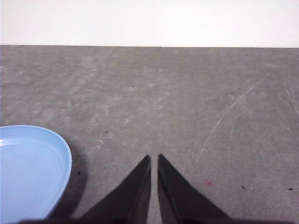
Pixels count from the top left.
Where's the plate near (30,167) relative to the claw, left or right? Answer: Left.
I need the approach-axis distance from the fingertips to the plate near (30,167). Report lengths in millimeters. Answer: 117 millimeters.
